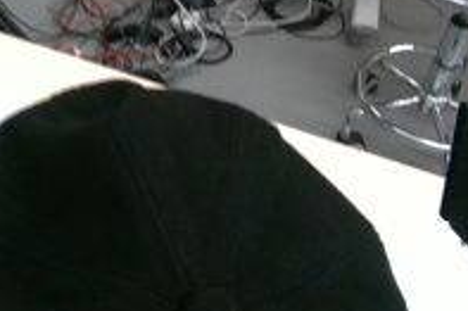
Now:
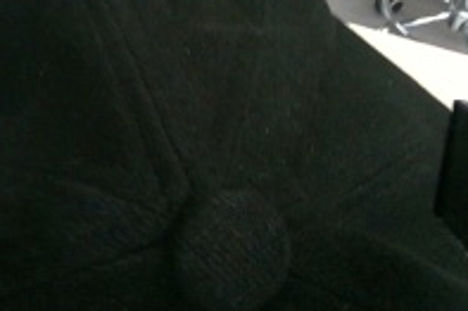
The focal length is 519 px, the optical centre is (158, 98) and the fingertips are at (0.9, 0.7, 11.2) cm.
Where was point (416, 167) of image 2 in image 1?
[337, 265]
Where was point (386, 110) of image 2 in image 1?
[319, 224]
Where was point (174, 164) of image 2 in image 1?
[179, 271]
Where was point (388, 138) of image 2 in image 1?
[319, 245]
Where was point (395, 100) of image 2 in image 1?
[327, 217]
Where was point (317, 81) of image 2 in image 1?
[272, 205]
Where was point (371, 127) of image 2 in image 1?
[308, 236]
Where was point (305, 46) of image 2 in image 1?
[265, 178]
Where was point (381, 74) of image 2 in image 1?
[319, 197]
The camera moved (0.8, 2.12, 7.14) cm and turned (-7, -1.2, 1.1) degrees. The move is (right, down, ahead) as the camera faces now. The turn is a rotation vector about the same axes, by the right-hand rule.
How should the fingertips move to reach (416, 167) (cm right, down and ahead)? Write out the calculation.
In image 1: (337, 265)
Lens distortion: small
Without the rotation = (337, 265) rotated by (7, 1.2, -1.1) degrees = (346, 195)
Parallax in x = 346 - 416 = -70 px
Pixels from centre = 346 - 158 = 188 px
Depth = (focal length * move right - pixels from centre * move ahead) / parallax = (519 * 0.8 - 188 * 7.14) / (-70) = (415.2 - 1342.32) / (-70) = -927.12 / (-70) = 13.2 cm
Right of the camera = (x - centre x) * depth / focal length = (416 - 158) * 13.2 / 519 = 6.6 cm
Down from the camera = (y - centre y) * depth / focal length = (167 - 98) * 13.2 / 519 = 1.8 cm
Offset = (right, down, depth) - fingertips = (6.6, 1.8, 13.2) - (0.9, 0.7, 11.2) = (5.7, 1.1, 2.0) cm
Would closing now pinch that exact spot? no
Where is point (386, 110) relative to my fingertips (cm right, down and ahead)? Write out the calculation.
In image 1: (319, 224)
Lens distortion: small
Without the rotation = (319, 224) rotated by (7, 1.2, -1.1) degrees = (329, 156)
Parallax in x = 329 - 386 = -57 px
Pixels from centre = 329 - 158 = 171 px
Depth = (focal length * move right - pixels from centre * move ahead) / parallax = (519 * 0.8 - 171 * 7.14) / (-57) = (415.2 - 1220.94) / (-57) = -805.74 / (-57) = 14.1 cm
Right of the camera = (x - centre x) * depth / focal length = (386 - 158) * 14.1 / 519 = 6.2 cm
Down from the camera = (y - centre y) * depth / focal length = (110 - 98) * 14.1 / 519 = 0.3 cm
Offset = (right, down, depth) - fingertips = (6.2, 0.3, 14.1) - (0.9, 0.7, 11.2) = (5.3, -0.4, 2.9) cm
Would closing now pinch that exact spot? no
